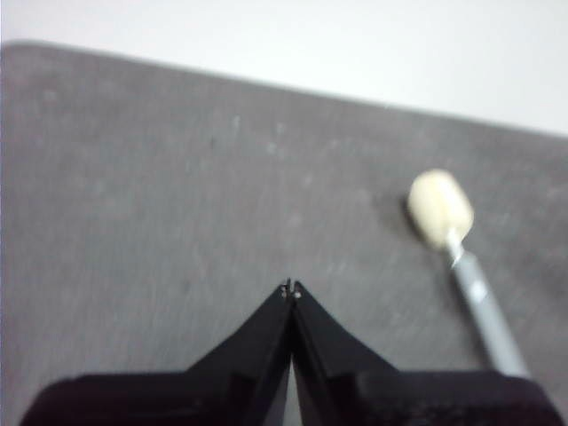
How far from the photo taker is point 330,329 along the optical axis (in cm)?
9.6

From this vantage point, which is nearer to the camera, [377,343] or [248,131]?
[377,343]

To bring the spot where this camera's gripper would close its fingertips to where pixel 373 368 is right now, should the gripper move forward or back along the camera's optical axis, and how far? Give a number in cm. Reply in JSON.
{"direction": "back", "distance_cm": 5.3}

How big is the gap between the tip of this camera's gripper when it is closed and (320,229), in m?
0.270

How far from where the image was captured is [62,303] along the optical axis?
0.269 m

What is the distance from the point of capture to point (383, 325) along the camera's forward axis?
31.3 centimetres

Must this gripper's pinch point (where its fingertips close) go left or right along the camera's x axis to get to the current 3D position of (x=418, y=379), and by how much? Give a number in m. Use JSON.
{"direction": "right", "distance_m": 0.018}

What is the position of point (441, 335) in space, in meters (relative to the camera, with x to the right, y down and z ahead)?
(0.117, 0.096, 0.316)

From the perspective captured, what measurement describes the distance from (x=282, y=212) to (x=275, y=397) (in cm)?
31.5

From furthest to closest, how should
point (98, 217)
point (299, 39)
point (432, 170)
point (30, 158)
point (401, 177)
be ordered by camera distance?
point (299, 39) > point (432, 170) > point (401, 177) > point (30, 158) > point (98, 217)

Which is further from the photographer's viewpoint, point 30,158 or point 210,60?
point 210,60

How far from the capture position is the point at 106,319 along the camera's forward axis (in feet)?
0.872

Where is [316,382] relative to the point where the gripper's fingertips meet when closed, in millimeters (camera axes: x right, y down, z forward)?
(5, 8, -49)

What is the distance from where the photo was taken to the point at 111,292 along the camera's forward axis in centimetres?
28.5

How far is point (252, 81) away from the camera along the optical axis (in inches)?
28.63

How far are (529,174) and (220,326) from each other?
57.7 centimetres

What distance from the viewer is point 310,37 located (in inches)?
27.40

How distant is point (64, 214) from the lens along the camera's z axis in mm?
341

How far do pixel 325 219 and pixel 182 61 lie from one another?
449mm

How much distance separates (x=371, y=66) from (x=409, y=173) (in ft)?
0.911

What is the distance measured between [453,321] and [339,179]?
225 mm

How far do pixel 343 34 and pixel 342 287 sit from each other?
51.8 cm

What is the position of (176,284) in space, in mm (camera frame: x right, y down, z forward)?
(-86, 53, 303)

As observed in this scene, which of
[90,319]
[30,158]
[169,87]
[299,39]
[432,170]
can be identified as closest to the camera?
[90,319]

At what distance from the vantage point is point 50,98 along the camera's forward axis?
20.09 inches

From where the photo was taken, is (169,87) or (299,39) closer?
(169,87)

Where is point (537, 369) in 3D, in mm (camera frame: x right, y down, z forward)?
(188, 119, 309)
